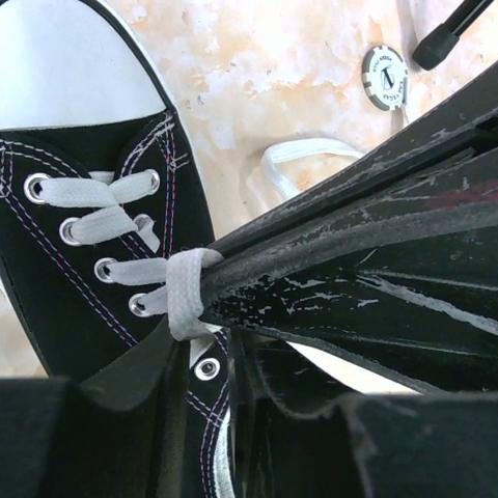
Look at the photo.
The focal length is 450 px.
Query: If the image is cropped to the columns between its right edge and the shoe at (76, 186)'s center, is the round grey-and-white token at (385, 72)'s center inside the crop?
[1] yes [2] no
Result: 1
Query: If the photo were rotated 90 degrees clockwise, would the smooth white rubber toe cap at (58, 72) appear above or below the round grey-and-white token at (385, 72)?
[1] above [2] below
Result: 1
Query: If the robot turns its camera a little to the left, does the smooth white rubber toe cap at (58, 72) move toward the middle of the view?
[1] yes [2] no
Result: 1
